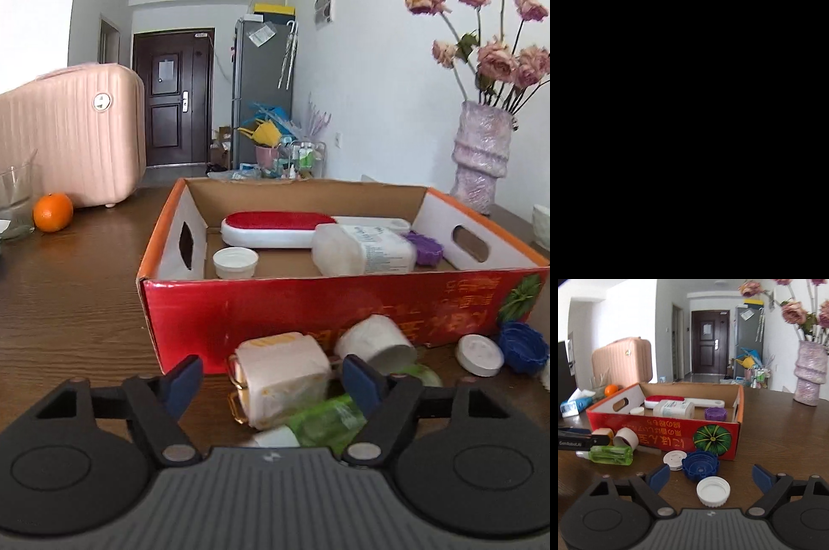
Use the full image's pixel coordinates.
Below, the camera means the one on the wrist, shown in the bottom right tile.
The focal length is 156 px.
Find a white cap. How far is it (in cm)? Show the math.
Position in the image: (713, 490)
Edges: (696, 491), (730, 491)
Apparent size = 730 - 696 = 34 px
True size ≈ 4.1 cm
Depth = focal length * true size / apparent size = 156 * 4.1 / 34 = 18.8 cm
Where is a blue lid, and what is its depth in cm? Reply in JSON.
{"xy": [700, 464], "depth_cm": 21.2}
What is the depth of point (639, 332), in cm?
227.9
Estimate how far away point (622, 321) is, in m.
2.158
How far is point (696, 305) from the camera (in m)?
3.584
